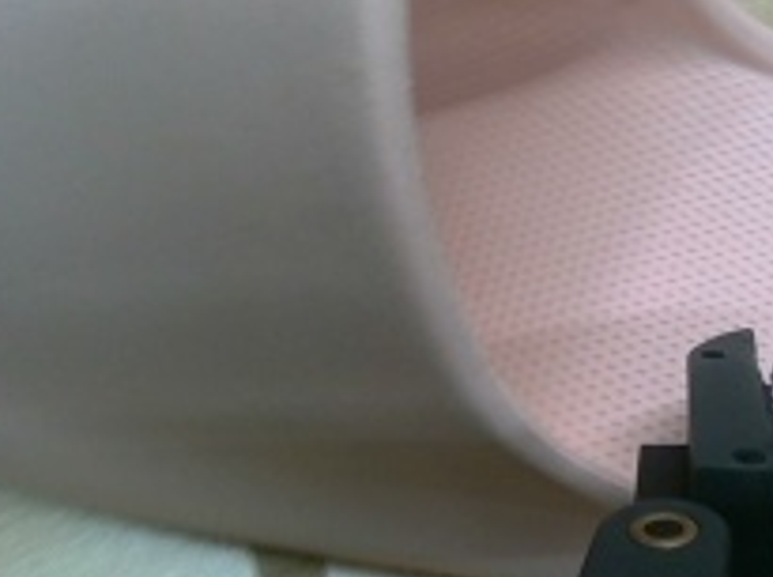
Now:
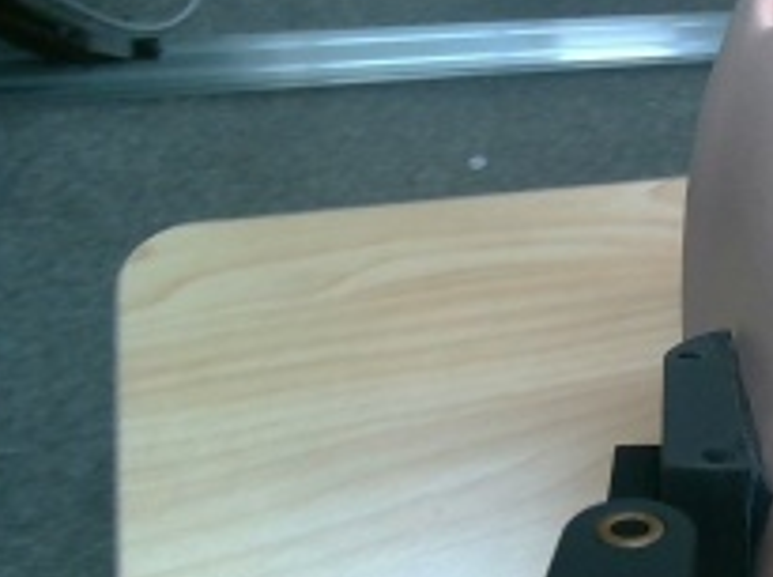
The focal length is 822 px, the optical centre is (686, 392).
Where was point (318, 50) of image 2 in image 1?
out of view
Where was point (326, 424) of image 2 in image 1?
out of view
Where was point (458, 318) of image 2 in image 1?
out of view
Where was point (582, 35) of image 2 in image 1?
out of view
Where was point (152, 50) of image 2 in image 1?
out of view
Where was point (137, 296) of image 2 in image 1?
out of view
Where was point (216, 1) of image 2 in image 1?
out of view
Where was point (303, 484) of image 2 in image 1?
out of view
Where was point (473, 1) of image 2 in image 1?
out of view
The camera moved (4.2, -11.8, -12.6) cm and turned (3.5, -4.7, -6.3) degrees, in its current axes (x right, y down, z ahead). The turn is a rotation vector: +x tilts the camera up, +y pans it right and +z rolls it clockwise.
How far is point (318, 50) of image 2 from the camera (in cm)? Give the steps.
Match in image 1: out of view, so can't triangulate
Depth by eye ≈ 113.4 cm
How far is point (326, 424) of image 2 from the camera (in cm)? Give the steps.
Match in image 1: out of view, so can't triangulate
Depth by eye ≈ 29.6 cm
